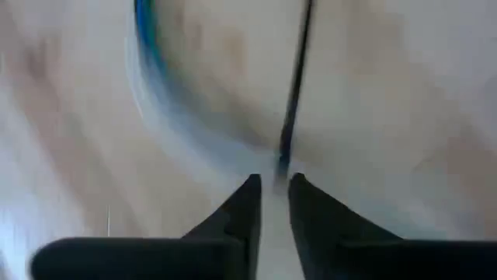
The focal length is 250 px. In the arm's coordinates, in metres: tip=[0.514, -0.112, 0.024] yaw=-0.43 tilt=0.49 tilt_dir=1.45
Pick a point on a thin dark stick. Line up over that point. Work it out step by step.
Thin dark stick: at (287, 131)
Going straight down, the gripper lands at: (277, 183)
Gap right in the image ~ 0.006 m
Gap up in the image ~ 0.028 m
Image right, in the arm's axes = (cos(yaw), sin(yaw)) = (cos(-0.43), sin(-0.43)) = (0.909, -0.417)
Image up, in the arm's axes = (-sin(yaw), cos(yaw)) = (0.417, 0.909)
Move = gap right * image right + gap up * image up = 0.006 * (0.909, -0.417) + 0.028 * (0.417, 0.909) = (0.017, 0.023) m
Target = tip + move = (0.514, -0.112) + (0.017, 0.023) = (0.531, -0.089) m
Length of the move = sqrt(0.017**2 + 0.023**2) = 0.029 m
Lined up before the move (within 0.02 m)? 0.029 >= 0.02, so no
